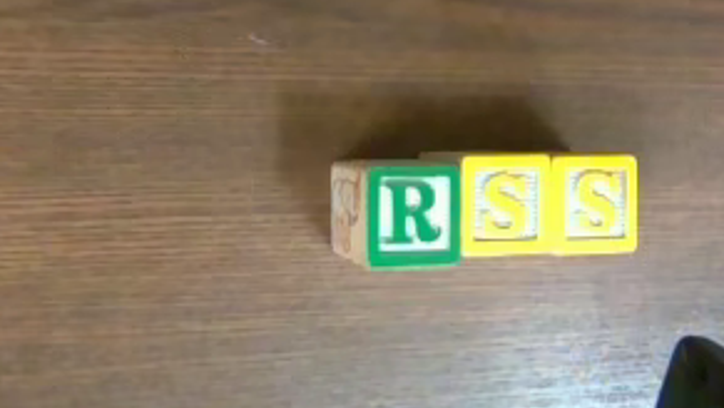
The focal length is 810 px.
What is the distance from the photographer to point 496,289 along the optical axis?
29.6cm

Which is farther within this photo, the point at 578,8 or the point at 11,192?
the point at 578,8

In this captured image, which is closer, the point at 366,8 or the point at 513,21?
the point at 366,8

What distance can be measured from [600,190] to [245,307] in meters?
0.118

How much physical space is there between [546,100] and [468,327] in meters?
0.083

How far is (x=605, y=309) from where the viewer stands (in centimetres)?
31.2

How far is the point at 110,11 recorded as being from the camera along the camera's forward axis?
237 mm

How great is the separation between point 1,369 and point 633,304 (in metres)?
0.220

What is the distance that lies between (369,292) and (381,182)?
0.050 m

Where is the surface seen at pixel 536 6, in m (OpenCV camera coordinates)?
(0.059, -0.070, 0.292)

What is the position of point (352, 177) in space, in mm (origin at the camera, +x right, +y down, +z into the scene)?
(-4, -8, 249)

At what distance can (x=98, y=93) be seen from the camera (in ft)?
0.780

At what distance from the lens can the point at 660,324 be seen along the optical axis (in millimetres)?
322

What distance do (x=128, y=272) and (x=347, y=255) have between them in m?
0.069

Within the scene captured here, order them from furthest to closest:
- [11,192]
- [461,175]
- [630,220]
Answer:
1. [630,220]
2. [461,175]
3. [11,192]

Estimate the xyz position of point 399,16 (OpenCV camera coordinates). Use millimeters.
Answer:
(12, -63, 273)

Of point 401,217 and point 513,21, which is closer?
point 401,217

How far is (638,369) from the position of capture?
32.0 cm

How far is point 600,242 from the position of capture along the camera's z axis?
0.272 m

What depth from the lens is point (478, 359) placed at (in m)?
0.295

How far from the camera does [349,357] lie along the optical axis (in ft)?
0.910

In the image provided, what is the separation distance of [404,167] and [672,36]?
0.132m

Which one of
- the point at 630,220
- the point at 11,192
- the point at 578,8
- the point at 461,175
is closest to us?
the point at 11,192
